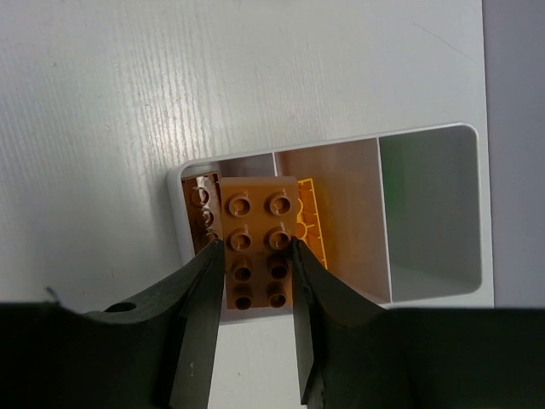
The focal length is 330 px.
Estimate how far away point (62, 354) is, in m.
0.04
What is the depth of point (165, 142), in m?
0.24
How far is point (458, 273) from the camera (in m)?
0.19
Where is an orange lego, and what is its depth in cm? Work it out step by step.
Position in the image: (258, 204)
Edges: (225, 243), (290, 242)
Span in the image = sqrt((290 - 225)^2 + (243 - 242)^2) = 65 px
Actual span: about 2.7 cm
Depth = focal length * actual span / span in the image = 330 * 2.7 / 65 = 13.7 cm
